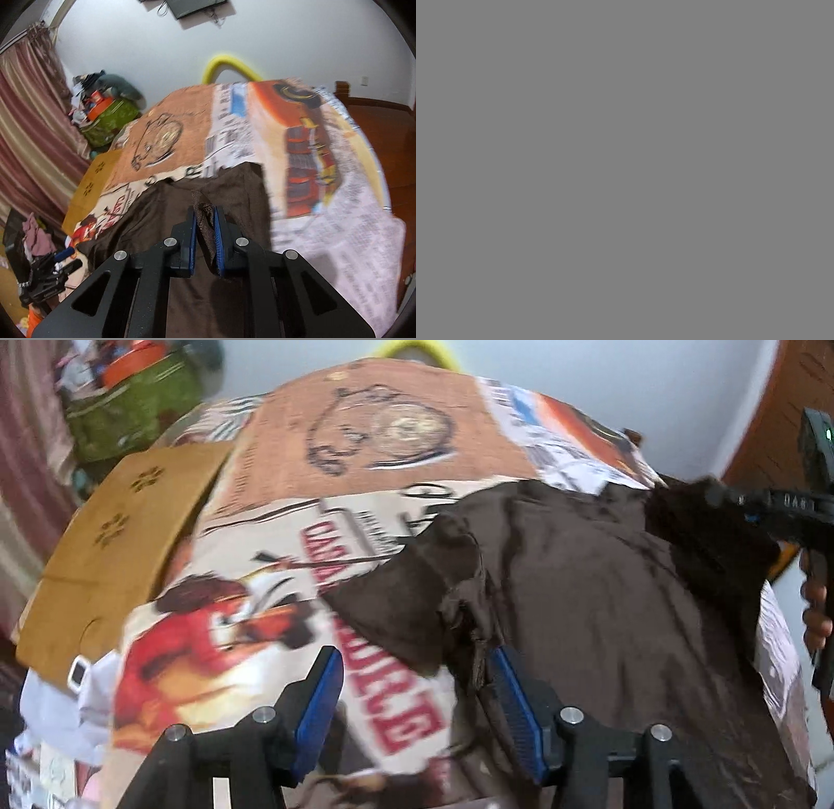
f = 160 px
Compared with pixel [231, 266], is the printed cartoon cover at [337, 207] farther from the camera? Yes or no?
Yes.
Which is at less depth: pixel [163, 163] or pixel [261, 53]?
pixel [163, 163]
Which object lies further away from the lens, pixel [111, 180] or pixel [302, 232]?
pixel [111, 180]
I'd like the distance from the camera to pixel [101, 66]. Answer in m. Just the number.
1.144
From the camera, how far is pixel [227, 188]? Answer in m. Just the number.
0.219
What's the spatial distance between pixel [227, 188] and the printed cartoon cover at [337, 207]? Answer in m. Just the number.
0.155
